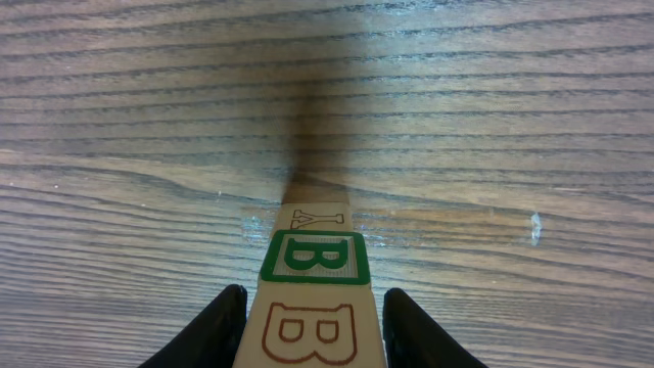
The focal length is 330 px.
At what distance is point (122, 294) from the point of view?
0.160m

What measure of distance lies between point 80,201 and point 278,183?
0.088m

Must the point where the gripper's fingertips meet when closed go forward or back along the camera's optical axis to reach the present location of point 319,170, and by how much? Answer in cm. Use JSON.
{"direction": "forward", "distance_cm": 4.3}

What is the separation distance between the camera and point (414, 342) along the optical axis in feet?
0.222

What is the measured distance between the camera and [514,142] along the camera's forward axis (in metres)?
0.133

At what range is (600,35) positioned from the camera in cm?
12.0

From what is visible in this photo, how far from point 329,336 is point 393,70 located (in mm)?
96

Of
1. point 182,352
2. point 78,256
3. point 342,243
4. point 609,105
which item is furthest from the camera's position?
point 78,256

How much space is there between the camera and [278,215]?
0.131m

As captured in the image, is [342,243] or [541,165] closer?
[342,243]

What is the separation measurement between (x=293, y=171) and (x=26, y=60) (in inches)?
4.34

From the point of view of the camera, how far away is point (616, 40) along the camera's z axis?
120 mm

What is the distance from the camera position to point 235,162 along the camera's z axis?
137mm

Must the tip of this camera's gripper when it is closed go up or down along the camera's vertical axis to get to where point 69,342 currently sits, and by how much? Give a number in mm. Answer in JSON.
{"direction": "down", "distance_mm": 48}

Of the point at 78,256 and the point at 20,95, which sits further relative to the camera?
the point at 78,256

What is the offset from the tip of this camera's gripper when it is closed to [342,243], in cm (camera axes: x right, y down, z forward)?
(0.6, -1.6, 0.9)

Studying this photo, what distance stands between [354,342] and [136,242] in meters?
0.123

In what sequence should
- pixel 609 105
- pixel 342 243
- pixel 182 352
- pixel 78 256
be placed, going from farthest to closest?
1. pixel 78 256
2. pixel 609 105
3. pixel 342 243
4. pixel 182 352

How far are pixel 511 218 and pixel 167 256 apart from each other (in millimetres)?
156

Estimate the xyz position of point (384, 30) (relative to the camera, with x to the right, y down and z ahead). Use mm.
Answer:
(22, -56, 120)

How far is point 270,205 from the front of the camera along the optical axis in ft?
0.471

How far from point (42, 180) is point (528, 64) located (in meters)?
0.203

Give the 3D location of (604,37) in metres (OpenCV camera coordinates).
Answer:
(0.103, -0.053, 0.120)

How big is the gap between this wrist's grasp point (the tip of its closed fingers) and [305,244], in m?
0.018

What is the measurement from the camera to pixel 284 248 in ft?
0.329

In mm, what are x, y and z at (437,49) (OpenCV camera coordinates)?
(42, -49, 122)

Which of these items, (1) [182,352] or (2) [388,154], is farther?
(2) [388,154]
